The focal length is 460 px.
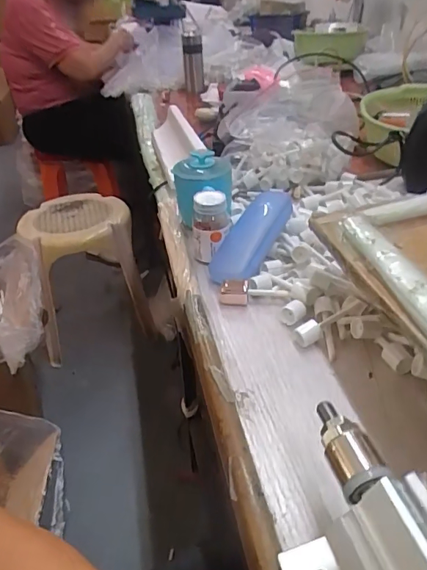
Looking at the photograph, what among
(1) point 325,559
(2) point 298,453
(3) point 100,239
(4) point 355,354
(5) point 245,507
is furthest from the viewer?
(3) point 100,239

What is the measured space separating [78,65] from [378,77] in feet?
3.498

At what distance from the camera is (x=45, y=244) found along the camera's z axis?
1288 mm

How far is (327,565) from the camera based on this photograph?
26.4 centimetres

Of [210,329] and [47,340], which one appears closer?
[210,329]

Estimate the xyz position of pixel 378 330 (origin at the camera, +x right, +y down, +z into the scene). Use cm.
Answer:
(15.9, 4.4, 43.9)

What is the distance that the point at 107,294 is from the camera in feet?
6.090

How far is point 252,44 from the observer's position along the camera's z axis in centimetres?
154.4

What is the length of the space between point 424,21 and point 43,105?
4.462 feet

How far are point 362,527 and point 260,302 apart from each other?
301mm

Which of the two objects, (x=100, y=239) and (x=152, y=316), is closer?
(x=100, y=239)

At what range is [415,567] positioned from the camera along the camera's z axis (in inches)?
7.93

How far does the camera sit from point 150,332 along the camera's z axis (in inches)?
60.29

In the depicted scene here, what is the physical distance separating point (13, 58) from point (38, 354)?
1.154 meters

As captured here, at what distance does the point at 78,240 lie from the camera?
129.0 centimetres

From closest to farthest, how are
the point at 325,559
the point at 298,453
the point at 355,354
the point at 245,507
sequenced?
the point at 325,559
the point at 245,507
the point at 298,453
the point at 355,354

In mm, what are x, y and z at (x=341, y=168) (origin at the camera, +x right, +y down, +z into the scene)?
(200, -181, 712)

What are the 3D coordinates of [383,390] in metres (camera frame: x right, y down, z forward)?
(0.150, 0.093, 0.404)

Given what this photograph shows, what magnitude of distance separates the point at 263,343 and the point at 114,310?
1391 millimetres

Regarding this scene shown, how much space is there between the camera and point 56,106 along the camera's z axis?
1791 millimetres

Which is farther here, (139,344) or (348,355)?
(139,344)

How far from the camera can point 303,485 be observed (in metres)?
0.331

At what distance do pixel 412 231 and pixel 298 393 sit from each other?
178mm
